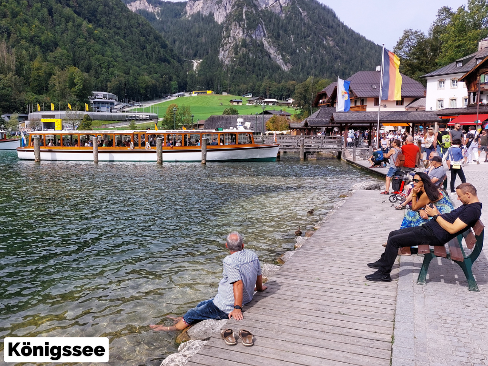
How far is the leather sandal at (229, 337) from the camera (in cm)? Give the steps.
Edge pixels: (220, 330), (236, 343)
True size ≈ 22.9 cm
Size in the image = √((236 − 220)² + (343 − 330)²) = 21 px
Focal length ≈ 390 px
Depth = focal length × true size ÷ size in the image = 390 × 22.9 ÷ 21 = 425.3 cm
